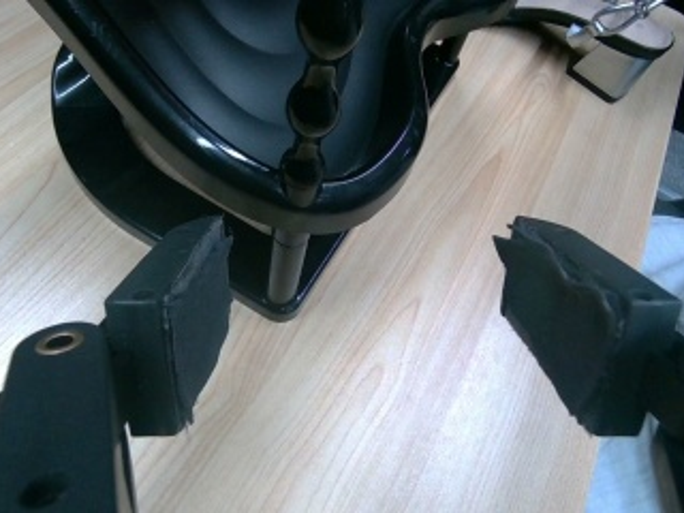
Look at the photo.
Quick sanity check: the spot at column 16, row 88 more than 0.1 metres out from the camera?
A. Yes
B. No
A
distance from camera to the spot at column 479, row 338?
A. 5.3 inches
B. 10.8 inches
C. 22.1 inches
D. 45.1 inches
B
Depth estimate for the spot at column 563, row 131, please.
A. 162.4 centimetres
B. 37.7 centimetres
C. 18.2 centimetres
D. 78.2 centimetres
B
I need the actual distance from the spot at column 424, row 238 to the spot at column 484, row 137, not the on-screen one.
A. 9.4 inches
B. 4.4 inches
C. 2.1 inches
B
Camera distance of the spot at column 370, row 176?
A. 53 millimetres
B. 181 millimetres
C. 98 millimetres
B
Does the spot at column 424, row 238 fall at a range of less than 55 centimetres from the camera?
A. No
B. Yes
B
